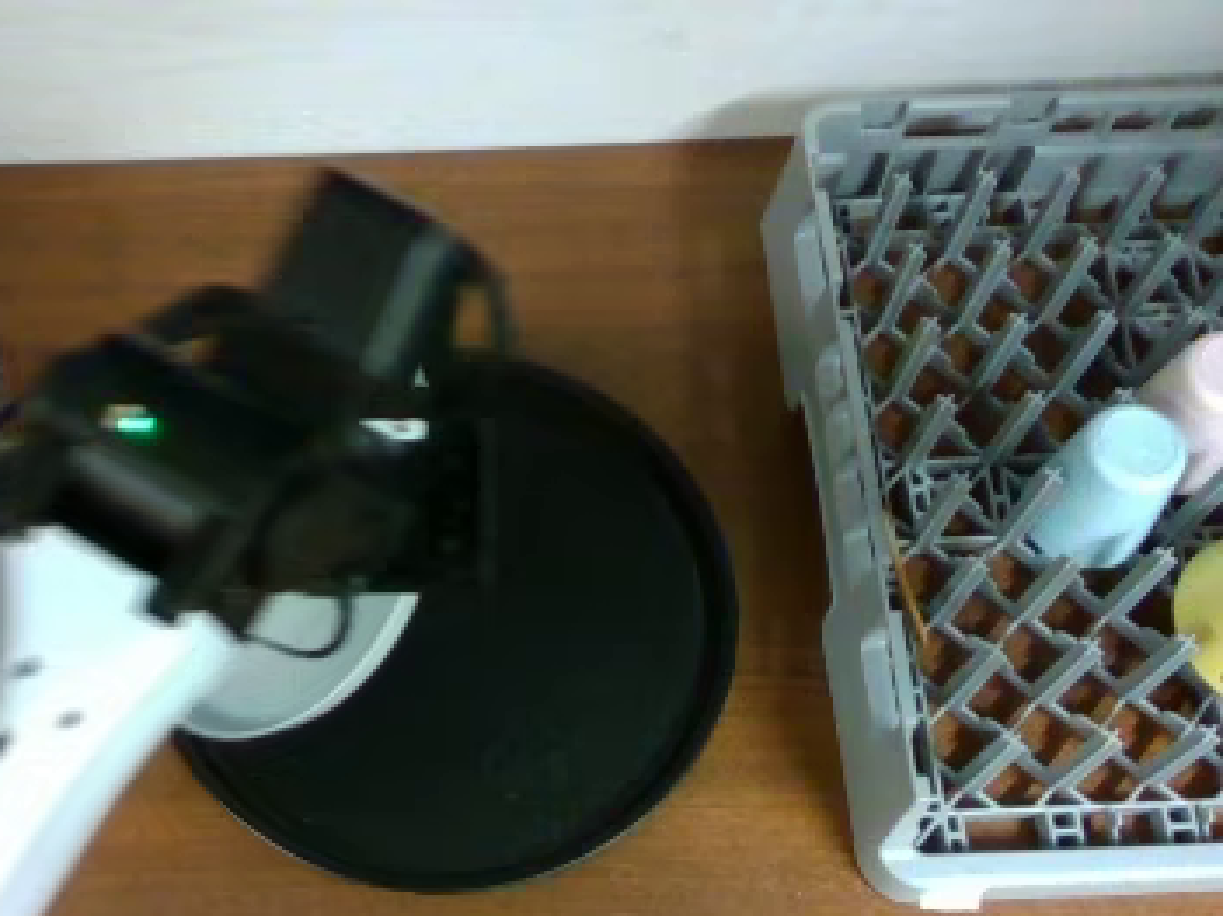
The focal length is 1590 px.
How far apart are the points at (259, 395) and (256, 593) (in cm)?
5.9
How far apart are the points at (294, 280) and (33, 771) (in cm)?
16.7
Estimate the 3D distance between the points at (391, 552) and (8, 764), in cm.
21.3
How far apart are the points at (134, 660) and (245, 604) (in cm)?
4.7
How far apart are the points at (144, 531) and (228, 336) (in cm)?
9.0
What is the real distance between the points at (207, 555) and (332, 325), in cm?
9.7
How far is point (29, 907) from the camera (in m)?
0.434
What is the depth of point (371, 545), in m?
0.556
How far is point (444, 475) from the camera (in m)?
0.589
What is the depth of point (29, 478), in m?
0.422
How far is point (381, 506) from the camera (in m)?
0.547
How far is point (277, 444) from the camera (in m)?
0.417
